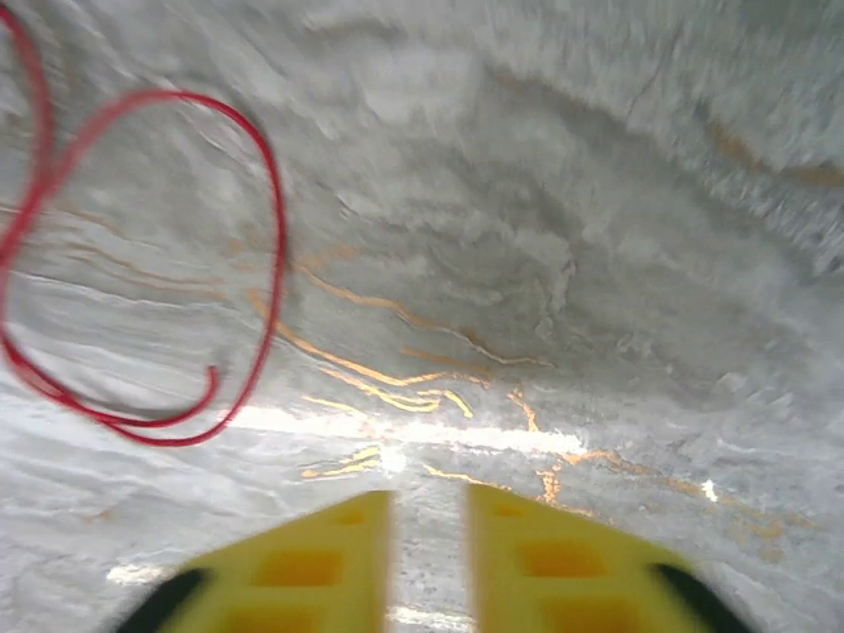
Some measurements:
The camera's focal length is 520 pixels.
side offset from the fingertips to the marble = 30mm right.
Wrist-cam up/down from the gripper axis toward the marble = Up.
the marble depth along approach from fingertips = 34mm.
